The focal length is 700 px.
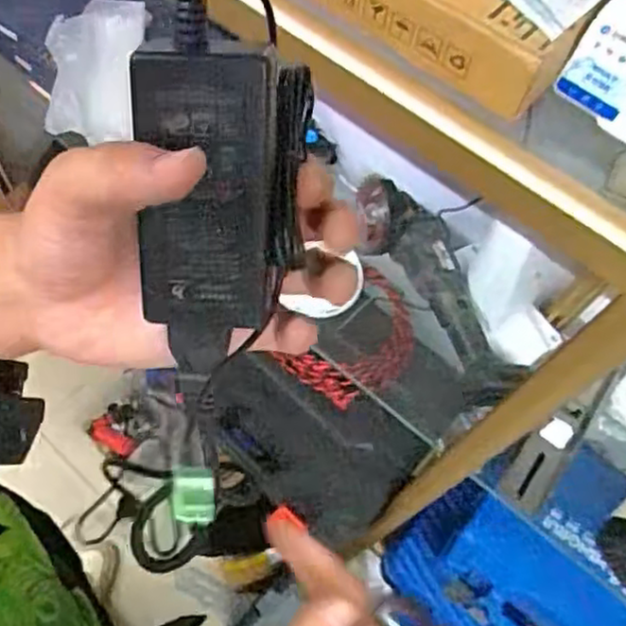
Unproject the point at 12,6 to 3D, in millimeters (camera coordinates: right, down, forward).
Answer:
(-444, -453, 967)

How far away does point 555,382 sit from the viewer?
1.857 feet

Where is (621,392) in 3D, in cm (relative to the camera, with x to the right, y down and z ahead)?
(37.7, 9.3, 91.3)

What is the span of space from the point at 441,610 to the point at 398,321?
0.44 m

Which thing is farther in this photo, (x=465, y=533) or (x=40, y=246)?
(x=465, y=533)

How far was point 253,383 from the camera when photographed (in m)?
1.15

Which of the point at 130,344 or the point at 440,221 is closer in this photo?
the point at 130,344

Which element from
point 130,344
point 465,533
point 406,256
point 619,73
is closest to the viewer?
point 130,344

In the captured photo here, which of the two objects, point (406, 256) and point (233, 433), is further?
point (233, 433)

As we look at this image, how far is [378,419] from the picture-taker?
1.11m

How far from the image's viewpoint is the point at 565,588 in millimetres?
996

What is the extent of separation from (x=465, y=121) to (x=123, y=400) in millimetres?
1158

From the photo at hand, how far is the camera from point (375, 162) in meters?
1.00

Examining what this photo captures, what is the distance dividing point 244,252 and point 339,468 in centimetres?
92.5

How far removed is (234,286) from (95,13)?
0.87m

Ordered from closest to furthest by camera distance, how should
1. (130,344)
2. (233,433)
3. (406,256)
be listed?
(130,344), (406,256), (233,433)

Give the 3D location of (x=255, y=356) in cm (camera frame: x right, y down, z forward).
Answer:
(-9.5, 6.7, 113.7)

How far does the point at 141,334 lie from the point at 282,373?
2.800 ft

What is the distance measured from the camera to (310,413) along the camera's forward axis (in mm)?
1140

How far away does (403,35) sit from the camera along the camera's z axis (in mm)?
455

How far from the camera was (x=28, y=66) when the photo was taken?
3.270ft

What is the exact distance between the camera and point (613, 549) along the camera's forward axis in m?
0.80

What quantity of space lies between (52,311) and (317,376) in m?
0.86
